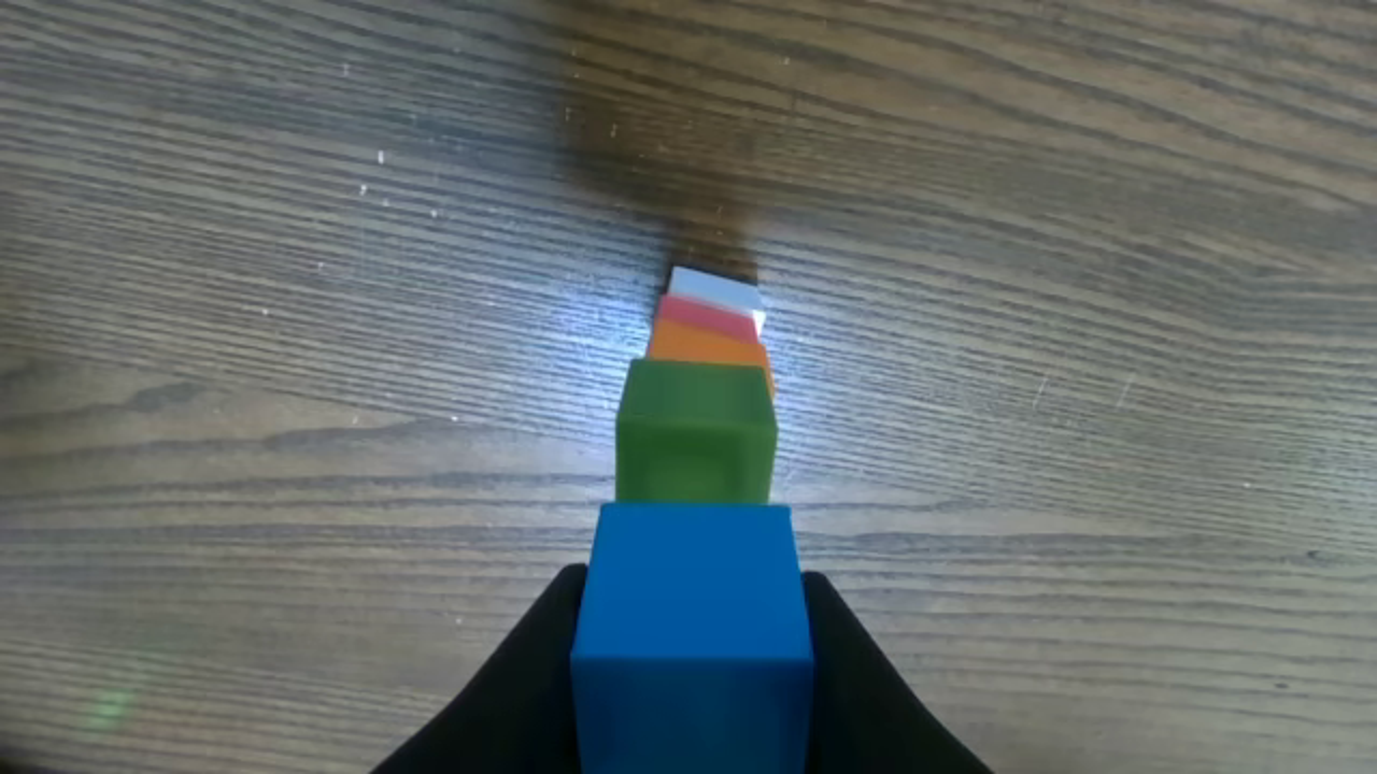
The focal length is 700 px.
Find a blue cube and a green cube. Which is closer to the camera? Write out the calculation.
Blue cube: at (691, 658), depth ≈ 7.8 cm
Green cube: at (691, 469), depth ≈ 12.2 cm
Depths: 7.8 < 12.2
Closer to the camera: blue cube
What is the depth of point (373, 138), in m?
0.193
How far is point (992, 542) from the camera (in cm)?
24.3
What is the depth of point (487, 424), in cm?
22.7
